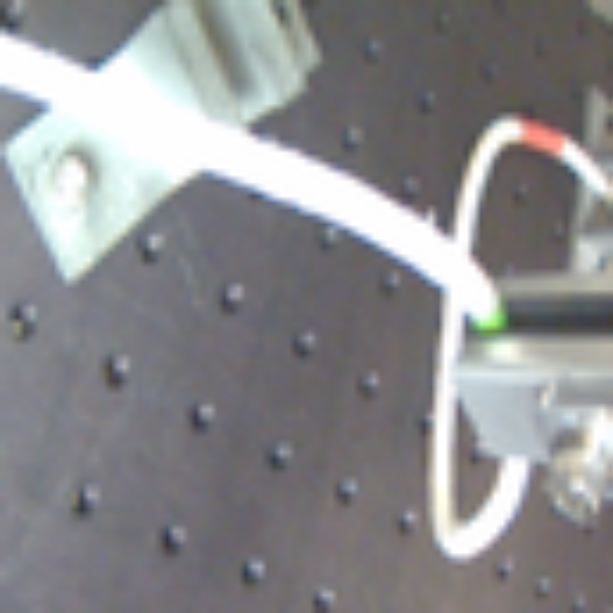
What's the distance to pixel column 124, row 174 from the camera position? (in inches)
7.0
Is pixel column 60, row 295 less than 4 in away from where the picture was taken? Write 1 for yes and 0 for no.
0
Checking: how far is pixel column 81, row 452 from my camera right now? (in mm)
169
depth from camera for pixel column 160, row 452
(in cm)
18.0
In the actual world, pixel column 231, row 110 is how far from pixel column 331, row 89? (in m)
0.055
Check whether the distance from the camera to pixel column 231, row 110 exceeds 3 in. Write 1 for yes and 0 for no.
1
